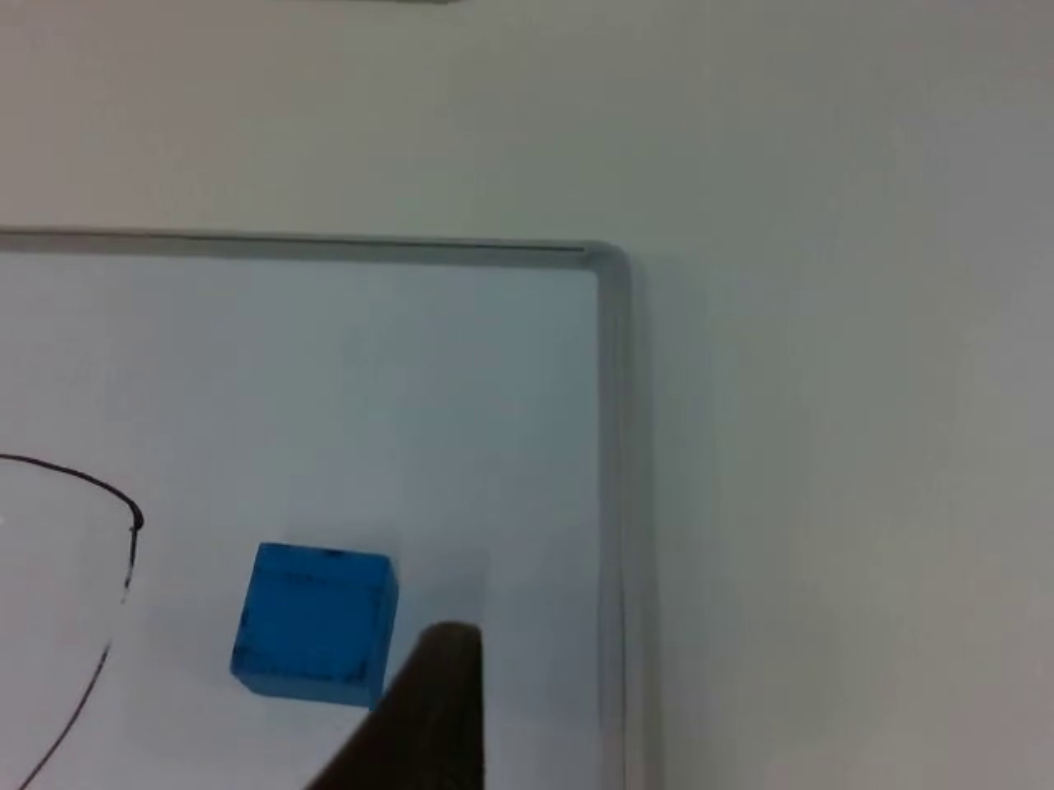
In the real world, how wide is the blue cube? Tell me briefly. The real-world width of the blue cube is close to 5.7 centimeters.
